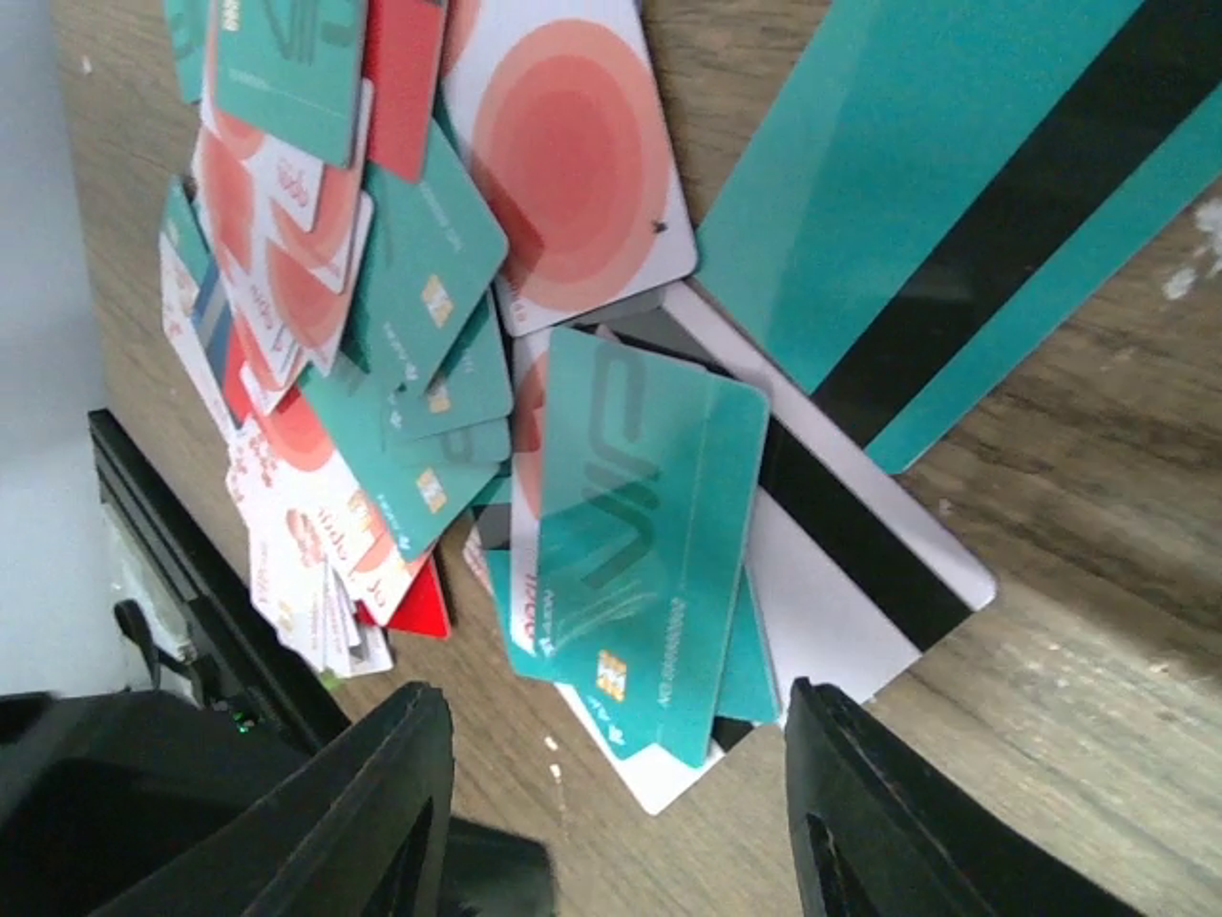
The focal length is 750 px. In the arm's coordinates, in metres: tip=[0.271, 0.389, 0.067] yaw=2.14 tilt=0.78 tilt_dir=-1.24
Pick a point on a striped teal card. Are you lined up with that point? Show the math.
Striped teal card: at (957, 211)
Spot straight below the gripper: (822, 599)
Gap right in the picture ≈ 0.016 m
Gap up in the picture ≈ 0.064 m
Picture right, in the arm's axes = (cos(yaw), sin(yaw)) = (cos(2.14), sin(2.14)) = (-0.539, 0.842)
Picture up, in the arm's axes = (-sin(yaw), cos(yaw)) = (-0.842, -0.539)
Move = gap right × picture right + gap up × picture up = 0.016 × (-0.539, 0.842) + 0.064 × (-0.842, -0.539) = (-0.063, -0.021) m
Target = tip + move = (0.271, 0.389) + (-0.063, -0.021) = (0.208, 0.368) m
Distance to move = √((-0.063)² + (-0.021)²) = 0.066 m
Lined up (within 0.02 m)? 0.066 ≥ 0.02, so no
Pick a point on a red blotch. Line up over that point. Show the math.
Red blotch: at (569, 142)
Spot straight below the gripper: (822, 599)
Gap right in the picture ≈ -0.056 m
Gap up in the picture ≈ 0.079 m
Picture right, in the arm's axes = (cos(yaw), sin(yaw)) = (cos(2.14), sin(2.14)) = (-0.539, 0.842)
Picture up, in the arm's axes = (-sin(yaw), cos(yaw)) = (-0.842, -0.539)
Move = gap right × picture right + gap up × picture up = -0.056 × (-0.539, 0.842) + 0.079 × (-0.842, -0.539) = (-0.036, -0.090) m
Target = tip + move = (0.271, 0.389) + (-0.036, -0.090) = (0.235, 0.299) m
Distance to move = √((-0.036)² + (-0.090)²) = 0.097 m
Lined up to begin with (within 0.02 m)? 0.097 ≥ 0.02, so no
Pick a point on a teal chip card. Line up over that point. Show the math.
Teal chip card: at (629, 553)
Spot straight below the gripper: (822, 599)
Gap right in the picture ≈ -0.043 m
Gap up in the picture ≈ -0.003 m
Picture right, in the arm's axes = (cos(yaw), sin(yaw)) = (cos(2.14), sin(2.14)) = (-0.539, 0.842)
Picture up, in the arm's axes = (-sin(yaw), cos(yaw)) = (-0.842, -0.539)
Move = gap right × picture right + gap up × picture up = -0.043 × (-0.539, 0.842) + (-0.003) × (-0.842, -0.539) = (0.026, -0.035) m
Target = tip + move = (0.271, 0.389) + (0.026, -0.035) = (0.297, 0.354) m
Distance to move = √(0.026² + (-0.035)²) = 0.044 m
Lined up to begin with (within 0.02 m)? 0.044 ≥ 0.02, so no
